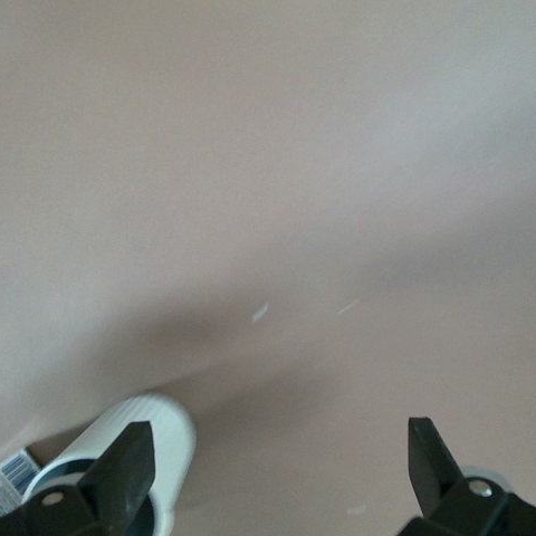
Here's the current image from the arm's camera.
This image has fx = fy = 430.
**Which direction and how far sideways to align the fingertips with the cup seen at [175, 439]? [cm]**
left 9 cm

**How far should the end effector advance along its axis to be level with the cup seen at [175, 439]? [cm]**
15 cm

**wrist cam: the cup seen at [175, 439] above or below the jaws' center line, how far
[cm]**
down 9 cm

